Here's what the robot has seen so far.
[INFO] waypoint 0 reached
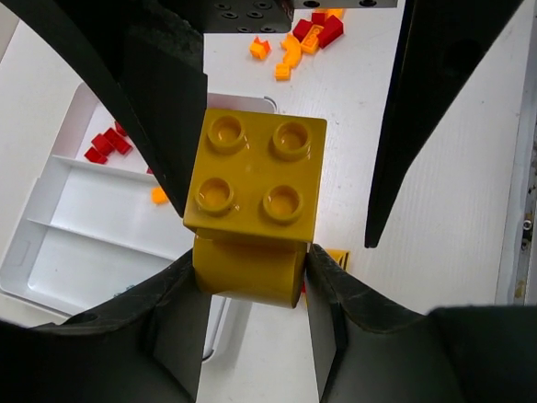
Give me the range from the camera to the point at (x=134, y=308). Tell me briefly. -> 81 mm from the camera.
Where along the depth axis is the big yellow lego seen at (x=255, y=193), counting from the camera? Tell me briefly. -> 87 mm, roughly.
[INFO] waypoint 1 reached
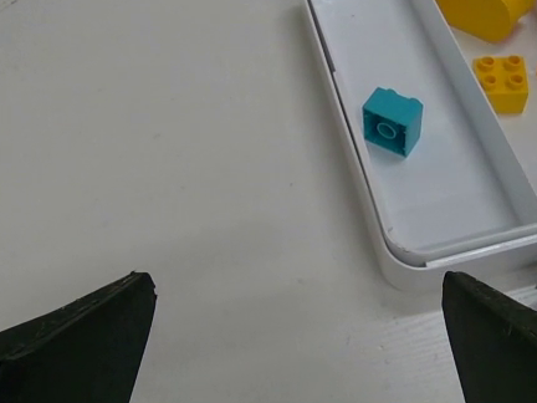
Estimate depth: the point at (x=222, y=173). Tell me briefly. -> About 339 mm from the camera.
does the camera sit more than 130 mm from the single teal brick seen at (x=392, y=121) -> Yes
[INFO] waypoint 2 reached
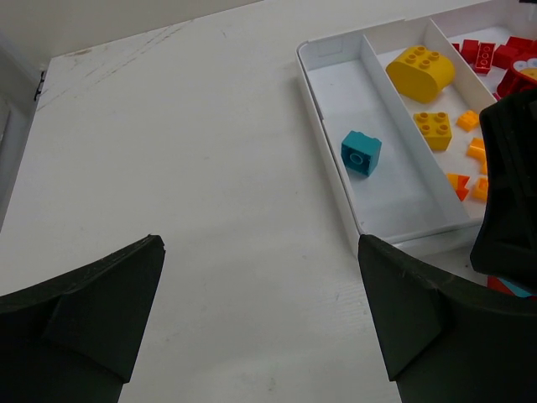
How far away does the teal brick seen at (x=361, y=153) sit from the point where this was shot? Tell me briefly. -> I'd estimate 295 mm.
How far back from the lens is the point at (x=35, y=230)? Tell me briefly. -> Maybe 356 mm.
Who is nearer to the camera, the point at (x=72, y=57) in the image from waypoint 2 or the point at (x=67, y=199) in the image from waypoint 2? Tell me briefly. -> The point at (x=67, y=199) in the image from waypoint 2 is nearer the lens.
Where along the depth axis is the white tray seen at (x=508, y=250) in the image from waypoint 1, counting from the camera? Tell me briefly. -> 229 mm or so.
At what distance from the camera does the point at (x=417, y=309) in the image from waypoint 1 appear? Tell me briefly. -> The depth is 263 mm.
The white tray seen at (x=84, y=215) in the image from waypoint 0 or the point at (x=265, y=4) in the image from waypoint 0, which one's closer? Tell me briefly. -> the point at (x=265, y=4) in the image from waypoint 0
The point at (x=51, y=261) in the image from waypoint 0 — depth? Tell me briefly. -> That's 422 mm.
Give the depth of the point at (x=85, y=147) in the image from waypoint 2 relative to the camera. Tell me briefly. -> Maybe 410 mm.
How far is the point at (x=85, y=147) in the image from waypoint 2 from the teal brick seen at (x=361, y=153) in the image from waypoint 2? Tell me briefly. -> About 336 mm, straight-line.
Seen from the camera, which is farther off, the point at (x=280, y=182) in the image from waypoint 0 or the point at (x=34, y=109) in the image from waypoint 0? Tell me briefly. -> The point at (x=34, y=109) in the image from waypoint 0 is the farther one.
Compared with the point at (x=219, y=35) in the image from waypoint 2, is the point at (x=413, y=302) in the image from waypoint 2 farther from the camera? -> No
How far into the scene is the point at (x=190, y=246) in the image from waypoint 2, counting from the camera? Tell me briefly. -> The depth is 316 mm.
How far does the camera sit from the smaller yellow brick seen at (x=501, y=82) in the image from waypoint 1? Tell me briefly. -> It's about 297 mm away.
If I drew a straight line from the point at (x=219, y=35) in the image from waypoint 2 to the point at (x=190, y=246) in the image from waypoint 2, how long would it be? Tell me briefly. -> Close to 339 mm.
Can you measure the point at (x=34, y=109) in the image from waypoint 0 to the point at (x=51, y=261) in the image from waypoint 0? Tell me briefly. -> They're about 223 mm apart.
